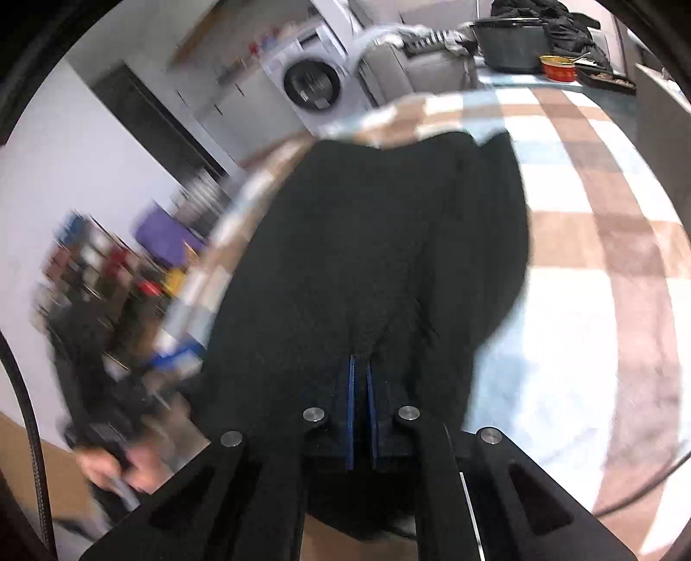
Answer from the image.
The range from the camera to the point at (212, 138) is 231.8 centimetres.
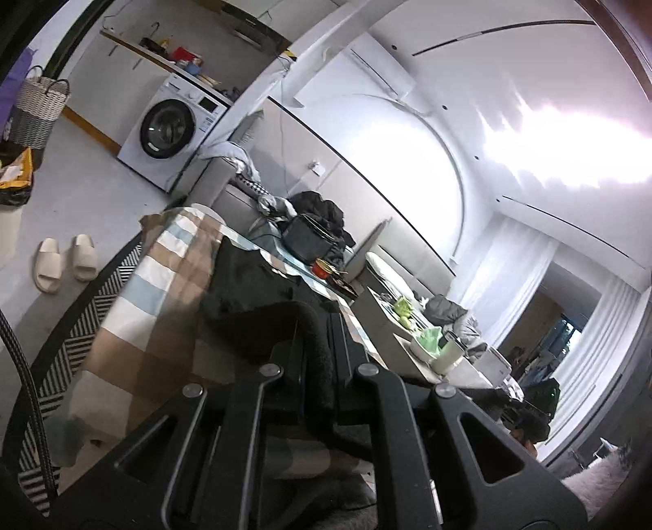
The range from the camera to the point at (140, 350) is 24.3 centimetres.
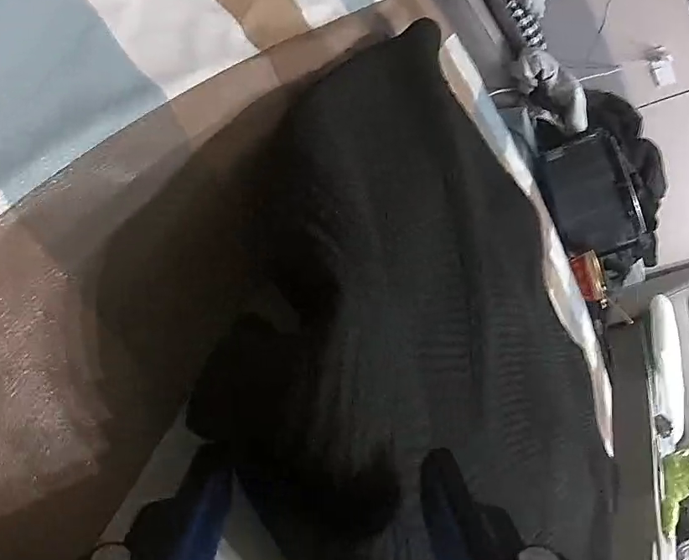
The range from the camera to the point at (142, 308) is 14.0 centimetres.
